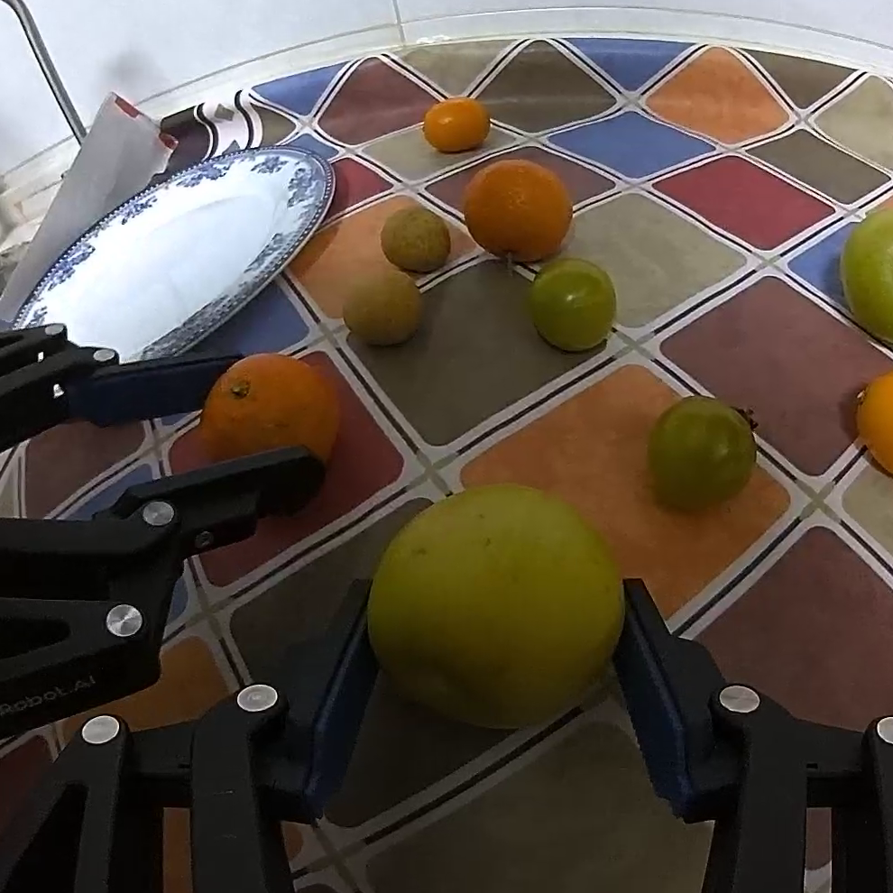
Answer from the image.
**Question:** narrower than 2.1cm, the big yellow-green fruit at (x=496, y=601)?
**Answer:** no

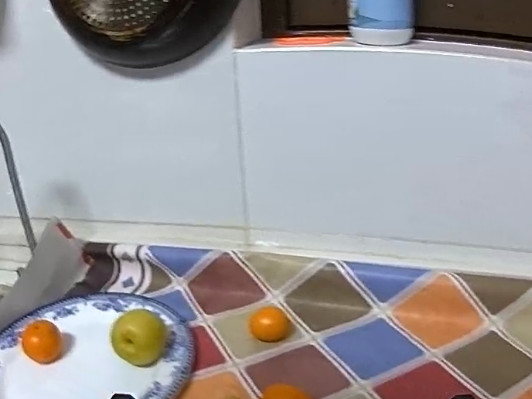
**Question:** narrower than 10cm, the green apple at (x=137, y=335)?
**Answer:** yes

